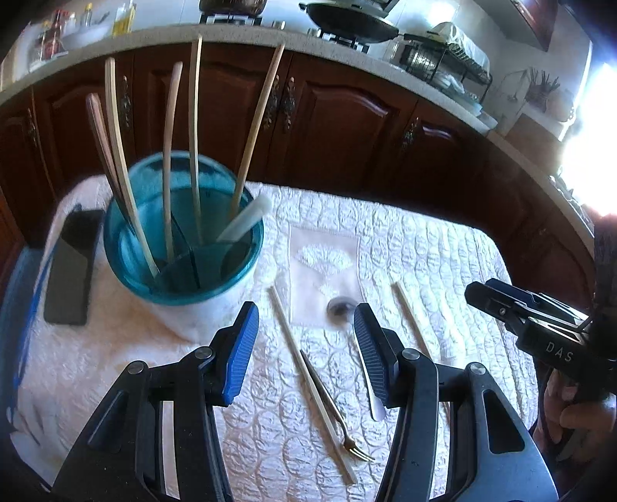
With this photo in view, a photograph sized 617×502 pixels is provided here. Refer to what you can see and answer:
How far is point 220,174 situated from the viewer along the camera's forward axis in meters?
0.176

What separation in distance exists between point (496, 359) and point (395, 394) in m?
0.369

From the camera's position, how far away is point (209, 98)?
449 millimetres

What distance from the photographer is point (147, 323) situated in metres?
0.193

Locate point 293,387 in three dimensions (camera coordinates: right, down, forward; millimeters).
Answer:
(-11, 126, 199)

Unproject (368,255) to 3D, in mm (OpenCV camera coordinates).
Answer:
(88, 4, 324)

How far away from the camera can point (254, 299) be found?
0.248 m

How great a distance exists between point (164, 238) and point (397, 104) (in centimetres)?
67.7

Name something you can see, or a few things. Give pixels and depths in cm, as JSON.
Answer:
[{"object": "chopstick", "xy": [309, 382], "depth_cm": 20.4}, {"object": "fork", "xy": [329, 402], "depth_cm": 19.6}]

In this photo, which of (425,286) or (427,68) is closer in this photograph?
(425,286)

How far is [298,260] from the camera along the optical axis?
295 mm

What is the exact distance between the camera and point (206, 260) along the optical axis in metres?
0.169

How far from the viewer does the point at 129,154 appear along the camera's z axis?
480 millimetres

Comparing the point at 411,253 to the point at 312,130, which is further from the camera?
the point at 312,130

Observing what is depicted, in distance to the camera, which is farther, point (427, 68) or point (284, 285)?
point (427, 68)

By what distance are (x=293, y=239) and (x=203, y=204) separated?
135 mm

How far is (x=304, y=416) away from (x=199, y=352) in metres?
0.161

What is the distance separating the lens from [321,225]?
30.8 centimetres
